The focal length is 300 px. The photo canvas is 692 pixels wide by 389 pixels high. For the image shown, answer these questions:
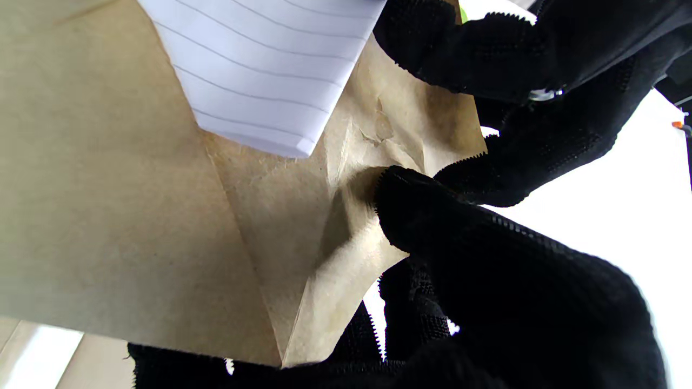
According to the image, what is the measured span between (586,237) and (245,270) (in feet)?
2.42

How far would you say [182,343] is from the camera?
2.63 inches

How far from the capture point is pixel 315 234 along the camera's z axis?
0.09 metres

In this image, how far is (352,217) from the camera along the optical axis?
0.09 m

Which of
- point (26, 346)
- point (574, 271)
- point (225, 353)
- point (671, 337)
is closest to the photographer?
point (574, 271)

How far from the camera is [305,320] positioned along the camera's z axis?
0.08 meters

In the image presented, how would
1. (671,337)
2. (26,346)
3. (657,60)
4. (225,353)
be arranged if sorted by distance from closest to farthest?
1. (225,353)
2. (657,60)
3. (26,346)
4. (671,337)

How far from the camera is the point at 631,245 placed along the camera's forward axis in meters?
0.62

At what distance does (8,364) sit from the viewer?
13.99 inches

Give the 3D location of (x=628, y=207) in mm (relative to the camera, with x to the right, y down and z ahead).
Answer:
(654, 29, 662)

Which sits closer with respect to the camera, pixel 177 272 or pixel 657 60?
pixel 177 272

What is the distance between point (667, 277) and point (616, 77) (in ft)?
2.67

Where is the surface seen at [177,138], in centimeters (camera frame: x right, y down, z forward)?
(-4.3, -1.5, 7.7)

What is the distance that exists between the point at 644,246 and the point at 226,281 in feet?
2.91

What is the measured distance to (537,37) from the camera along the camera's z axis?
8.4 cm

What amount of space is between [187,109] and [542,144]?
0.13m

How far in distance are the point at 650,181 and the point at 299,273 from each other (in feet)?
3.32

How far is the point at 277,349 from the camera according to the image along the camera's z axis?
0.07 meters

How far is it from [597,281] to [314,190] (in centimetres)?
6.5

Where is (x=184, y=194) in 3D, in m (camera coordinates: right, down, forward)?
(-0.040, 0.000, 0.075)

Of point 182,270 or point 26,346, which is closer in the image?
point 182,270

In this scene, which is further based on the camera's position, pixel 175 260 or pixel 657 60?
pixel 657 60

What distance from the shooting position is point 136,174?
7.6 centimetres
